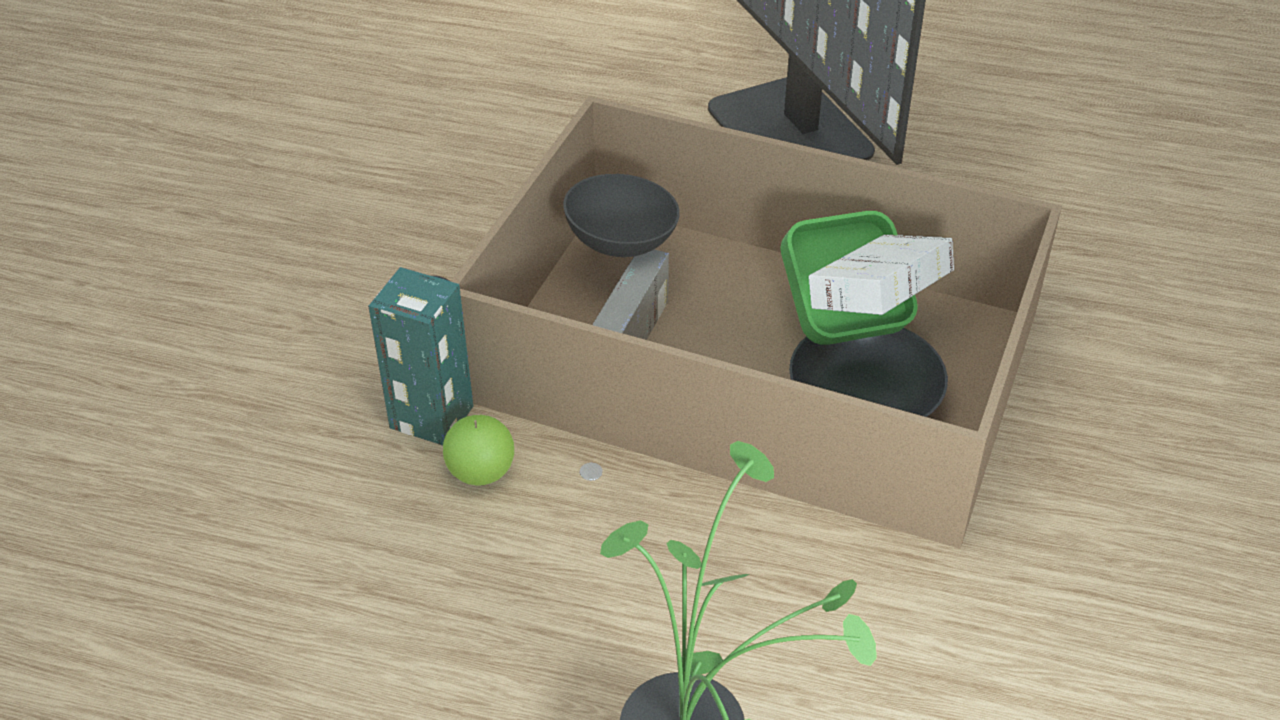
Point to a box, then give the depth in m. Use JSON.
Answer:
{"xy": [422, 354], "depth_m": 1.620}

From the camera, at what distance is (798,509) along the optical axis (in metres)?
1.649

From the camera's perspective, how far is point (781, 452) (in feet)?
5.300

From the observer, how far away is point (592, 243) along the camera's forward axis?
177.5 centimetres

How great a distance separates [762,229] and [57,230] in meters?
0.929

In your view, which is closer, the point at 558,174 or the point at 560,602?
the point at 560,602

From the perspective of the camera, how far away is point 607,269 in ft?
6.333

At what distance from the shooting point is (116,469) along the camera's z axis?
5.554ft

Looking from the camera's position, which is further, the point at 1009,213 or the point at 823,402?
the point at 1009,213

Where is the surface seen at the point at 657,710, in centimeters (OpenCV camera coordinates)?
(1.6, 31.4, 135.1)

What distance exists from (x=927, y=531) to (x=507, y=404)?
496mm

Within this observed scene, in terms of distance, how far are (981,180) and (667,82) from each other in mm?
489

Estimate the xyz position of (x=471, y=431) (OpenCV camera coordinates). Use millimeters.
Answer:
(-183, 78, 1635)

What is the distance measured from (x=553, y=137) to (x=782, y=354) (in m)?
0.534

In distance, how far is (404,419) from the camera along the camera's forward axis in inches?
67.40

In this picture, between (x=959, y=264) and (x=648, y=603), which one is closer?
(x=648, y=603)

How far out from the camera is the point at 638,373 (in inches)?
63.74

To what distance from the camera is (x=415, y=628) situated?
153.7cm
